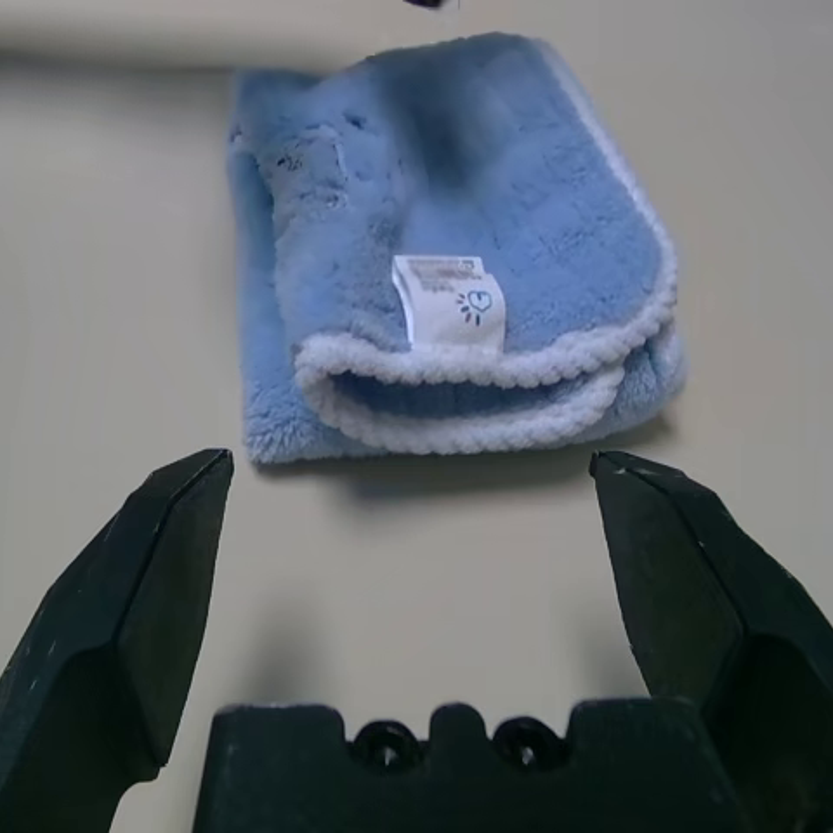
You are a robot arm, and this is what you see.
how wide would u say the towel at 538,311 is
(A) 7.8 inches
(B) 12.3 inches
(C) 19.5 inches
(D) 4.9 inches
(D) 4.9 inches
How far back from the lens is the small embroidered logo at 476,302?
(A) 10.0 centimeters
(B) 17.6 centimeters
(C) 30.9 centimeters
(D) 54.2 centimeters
(B) 17.6 centimeters
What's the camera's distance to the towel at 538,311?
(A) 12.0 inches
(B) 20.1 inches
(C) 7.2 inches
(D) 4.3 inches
(C) 7.2 inches
